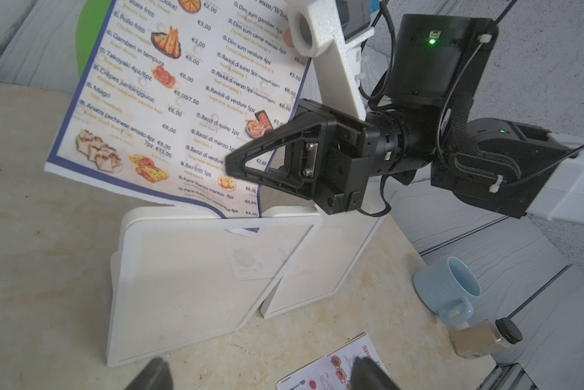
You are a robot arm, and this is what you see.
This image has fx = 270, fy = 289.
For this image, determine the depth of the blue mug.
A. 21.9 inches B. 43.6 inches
A

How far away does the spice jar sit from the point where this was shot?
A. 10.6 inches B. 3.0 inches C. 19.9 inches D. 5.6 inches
C

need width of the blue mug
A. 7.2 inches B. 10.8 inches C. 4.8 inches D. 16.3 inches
C

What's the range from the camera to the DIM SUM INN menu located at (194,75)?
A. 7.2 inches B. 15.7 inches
A

